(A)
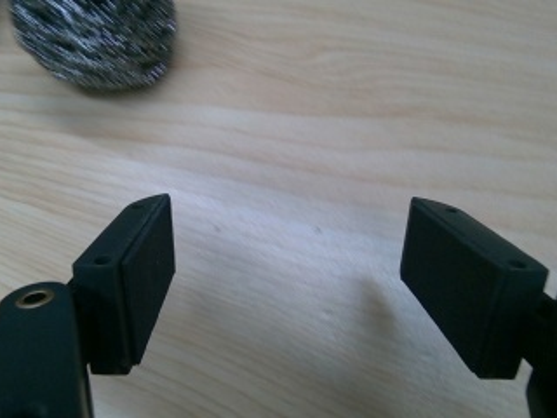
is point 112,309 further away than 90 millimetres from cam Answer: No
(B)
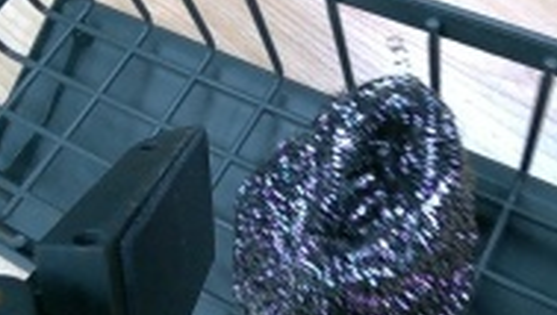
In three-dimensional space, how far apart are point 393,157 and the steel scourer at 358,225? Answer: Approximately 16 millimetres.
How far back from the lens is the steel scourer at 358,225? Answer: It's about 124 millimetres away.
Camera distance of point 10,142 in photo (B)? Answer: It's roughly 236 millimetres from the lens.
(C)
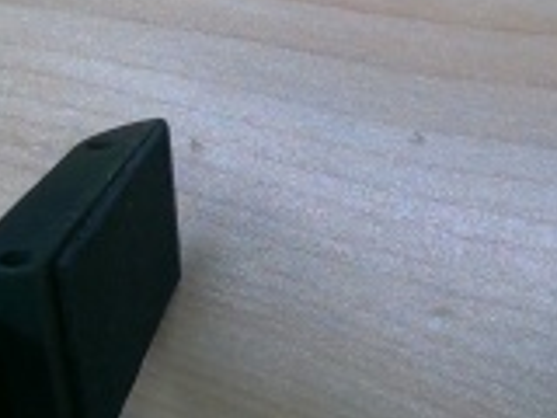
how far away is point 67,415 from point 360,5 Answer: roughly 83 millimetres
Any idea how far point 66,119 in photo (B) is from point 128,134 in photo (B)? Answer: Roughly 26 millimetres in a straight line.
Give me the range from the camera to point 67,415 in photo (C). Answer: Roughly 70 millimetres from the viewpoint.
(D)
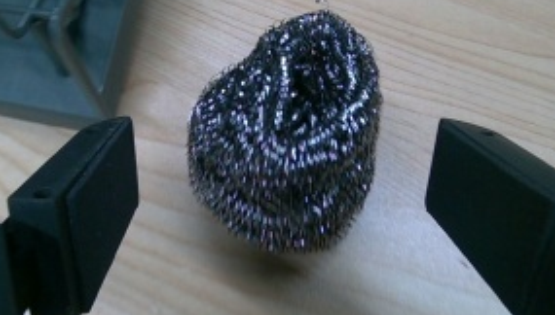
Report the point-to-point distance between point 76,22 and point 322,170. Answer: Close to 107 millimetres.
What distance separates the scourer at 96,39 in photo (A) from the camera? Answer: The depth is 124 millimetres.
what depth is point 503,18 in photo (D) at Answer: Somewhere near 185 millimetres.
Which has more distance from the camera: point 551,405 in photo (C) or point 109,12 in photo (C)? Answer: That's point 109,12 in photo (C).
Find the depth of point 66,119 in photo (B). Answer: I'd estimate 236 millimetres.
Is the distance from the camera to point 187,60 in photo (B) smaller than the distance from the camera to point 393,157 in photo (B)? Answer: No
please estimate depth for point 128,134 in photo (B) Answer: That's 225 millimetres.
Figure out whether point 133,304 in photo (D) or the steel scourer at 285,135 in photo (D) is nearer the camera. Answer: Should be the steel scourer at 285,135 in photo (D).
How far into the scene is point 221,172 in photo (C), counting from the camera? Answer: Close to 117 millimetres.
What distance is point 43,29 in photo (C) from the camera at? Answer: Around 129 millimetres.
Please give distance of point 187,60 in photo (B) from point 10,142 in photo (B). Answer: That's roughly 68 millimetres.
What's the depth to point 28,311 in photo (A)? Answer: 58 millimetres.
